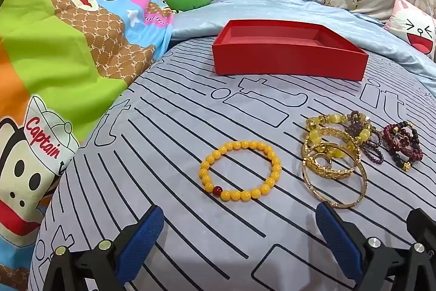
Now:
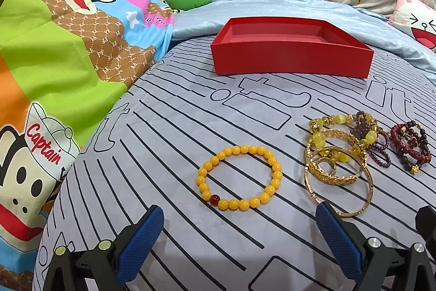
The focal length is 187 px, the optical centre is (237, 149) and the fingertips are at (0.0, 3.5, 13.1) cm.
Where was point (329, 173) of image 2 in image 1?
[325, 167]
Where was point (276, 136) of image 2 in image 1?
[275, 132]
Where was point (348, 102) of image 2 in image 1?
[343, 102]
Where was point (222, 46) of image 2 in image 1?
[222, 47]
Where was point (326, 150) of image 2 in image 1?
[322, 146]
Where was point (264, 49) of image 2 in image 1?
[263, 51]
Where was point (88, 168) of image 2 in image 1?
[88, 162]
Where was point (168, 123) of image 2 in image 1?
[170, 118]
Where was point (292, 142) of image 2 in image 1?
[290, 138]
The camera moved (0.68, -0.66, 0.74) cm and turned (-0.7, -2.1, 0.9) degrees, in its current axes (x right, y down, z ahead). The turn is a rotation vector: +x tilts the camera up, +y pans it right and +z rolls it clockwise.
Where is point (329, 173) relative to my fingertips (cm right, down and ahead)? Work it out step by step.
In image 1: (325, 167)
Lens distortion: too large to triangulate
Depth ≈ 14.0 cm
Right of the camera ≈ 7.5 cm
Down from the camera ≈ 1.9 cm
Offset = (right, down, depth) - fingertips = (7.5, 1.9, 14.0) - (0.0, 3.5, 13.1) = (7.5, -1.6, 0.9) cm
Between the fingers? no
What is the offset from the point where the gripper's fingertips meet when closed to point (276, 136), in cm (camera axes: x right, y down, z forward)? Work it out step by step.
In image 1: (275, 132)
Lens distortion: small
Corrected for the turn = (275, 132) rotated by (0.7, 2.1, -0.9) degrees = (282, 129)
Parallax in y = 129 - 136 = -7 px, too small to triangulate
Depth ≈ 17.1 cm
Right of the camera = (x - centre x) · depth / focal length = (276 - 237) · 17.1 / 187 = 3.6 cm
Down from the camera = (y - centre y) · depth / focal length = (136 - 149) · 17.1 / 187 = -1.2 cm
Offset = (right, down, depth) - fingertips = (3.6, -1.2, 17.1) - (0.0, 3.5, 13.1) = (3.6, -4.7, 4.0) cm
Between the fingers? no
